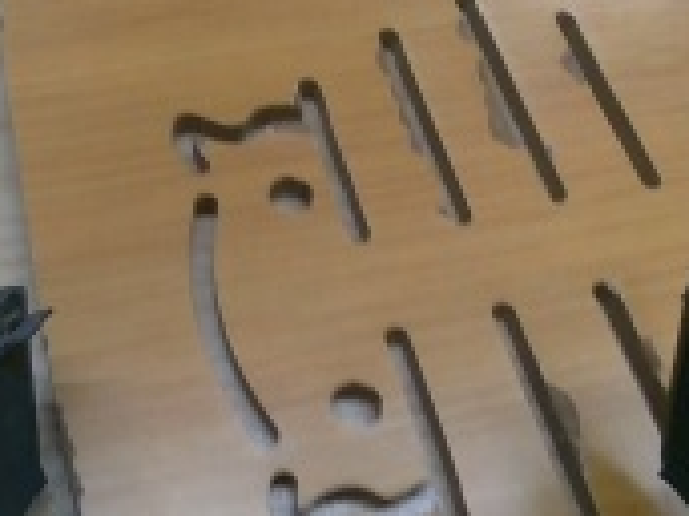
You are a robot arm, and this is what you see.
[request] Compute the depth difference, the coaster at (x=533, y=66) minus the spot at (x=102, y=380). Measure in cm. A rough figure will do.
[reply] The coaster at (x=533, y=66) is more remote from the camera than the spot at (x=102, y=380) by 4 cm.
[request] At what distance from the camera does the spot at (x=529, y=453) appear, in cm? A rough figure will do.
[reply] In camera coordinates, the spot at (x=529, y=453) has a depth of 11 cm.
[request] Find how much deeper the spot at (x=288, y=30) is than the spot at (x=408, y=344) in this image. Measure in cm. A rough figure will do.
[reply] With the spot at (x=408, y=344) set to zero depth, the spot at (x=288, y=30) sits at 2 cm.
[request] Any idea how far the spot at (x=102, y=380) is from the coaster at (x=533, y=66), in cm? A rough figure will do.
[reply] A straight line from the spot at (x=102, y=380) to the coaster at (x=533, y=66) would be 8 cm long.
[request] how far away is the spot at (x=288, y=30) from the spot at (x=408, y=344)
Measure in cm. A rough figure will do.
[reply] As the crow flies, the spot at (x=408, y=344) to the spot at (x=288, y=30) is 5 cm.
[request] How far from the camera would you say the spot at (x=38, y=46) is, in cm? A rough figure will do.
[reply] The range from the camera to the spot at (x=38, y=46) is 13 cm.
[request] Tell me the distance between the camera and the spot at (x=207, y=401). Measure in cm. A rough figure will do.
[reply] The camera's distance to the spot at (x=207, y=401) comes out to 11 cm.
